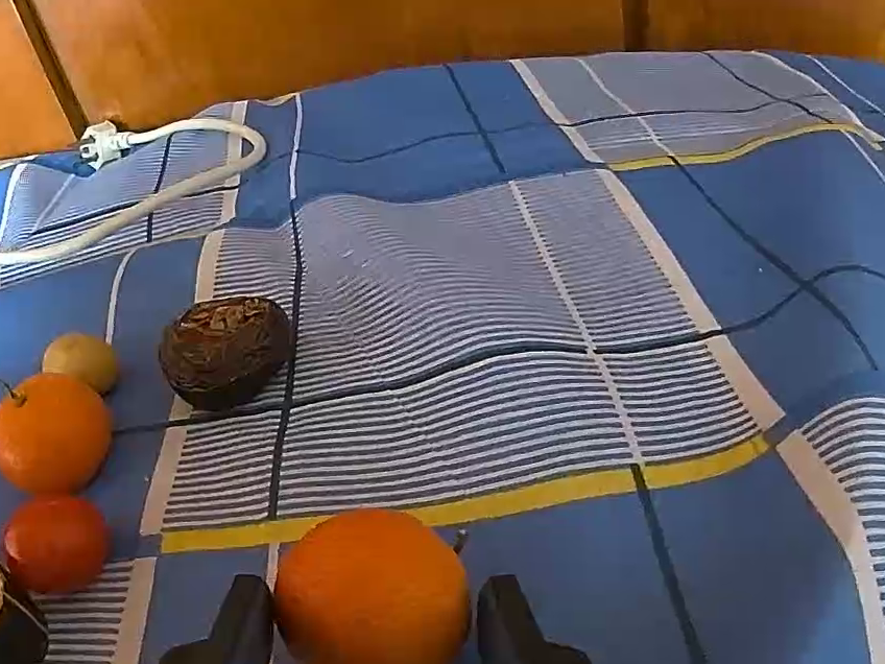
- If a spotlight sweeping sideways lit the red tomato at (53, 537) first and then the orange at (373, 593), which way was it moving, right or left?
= right
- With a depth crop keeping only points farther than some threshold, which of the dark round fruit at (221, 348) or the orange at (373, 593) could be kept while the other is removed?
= the dark round fruit
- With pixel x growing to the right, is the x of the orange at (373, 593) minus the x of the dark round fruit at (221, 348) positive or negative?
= positive
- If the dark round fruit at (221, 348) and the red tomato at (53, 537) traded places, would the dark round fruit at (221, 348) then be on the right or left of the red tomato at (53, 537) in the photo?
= left
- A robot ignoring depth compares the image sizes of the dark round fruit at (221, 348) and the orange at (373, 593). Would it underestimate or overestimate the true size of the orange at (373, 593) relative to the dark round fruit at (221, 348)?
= overestimate
